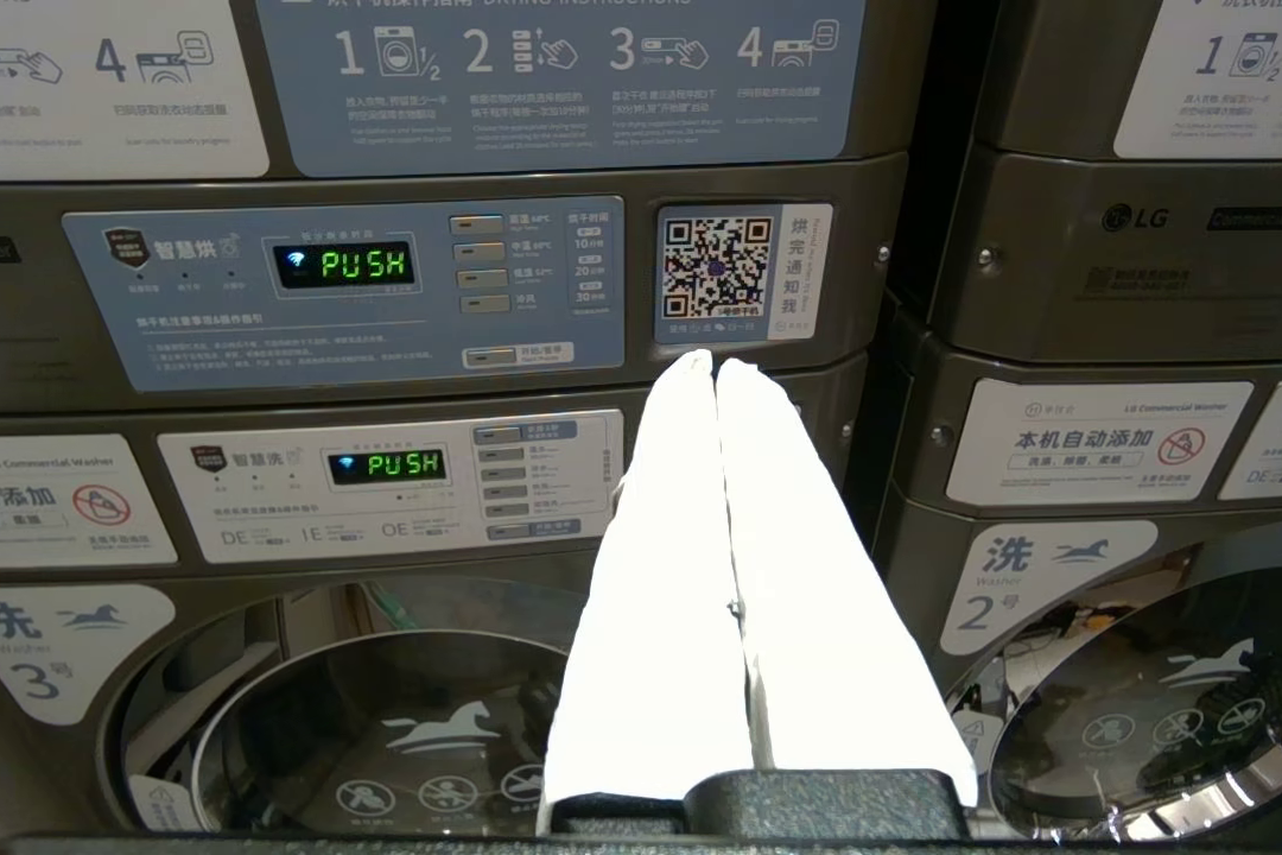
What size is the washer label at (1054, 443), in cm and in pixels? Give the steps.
Real span ≈ 19.2 cm
Edges: (961, 442), (1223, 445)
Span in the image = √((1223 − 961)² + (445 − 442)²) = 262 px
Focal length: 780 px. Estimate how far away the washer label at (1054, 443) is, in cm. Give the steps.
Distance from the camera = focal length × real span / span in the image = 780 × 19.2 / 262 = 57.2 cm
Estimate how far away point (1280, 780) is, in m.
0.868
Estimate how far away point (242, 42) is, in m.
0.350
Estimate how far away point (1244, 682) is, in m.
0.765
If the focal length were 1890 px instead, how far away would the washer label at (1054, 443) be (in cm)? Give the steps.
Distance from the camera = focal length × real span / span in the image = 1890 × 19.2 / 262 = 138.5 cm
